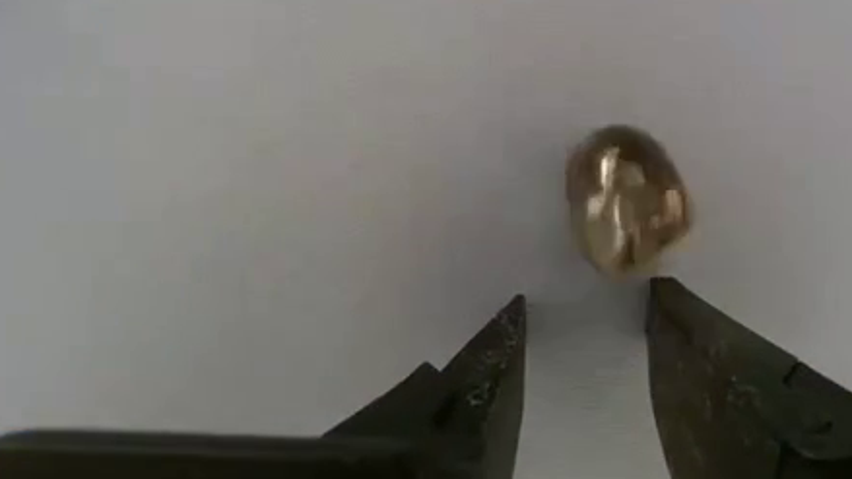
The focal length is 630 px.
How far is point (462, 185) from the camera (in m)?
0.103
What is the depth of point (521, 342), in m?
0.084
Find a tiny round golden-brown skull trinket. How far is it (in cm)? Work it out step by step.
Location: (627, 200)
Edge pixels: (591, 135), (654, 260)
Size in the image = √((654 - 591)² + (260 - 135)²) = 140 px
True size ≈ 2.2 cm
Depth = focal length · true size / size in the image = 630 · 2.2 / 140 = 9.9 cm
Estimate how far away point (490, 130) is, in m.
0.102
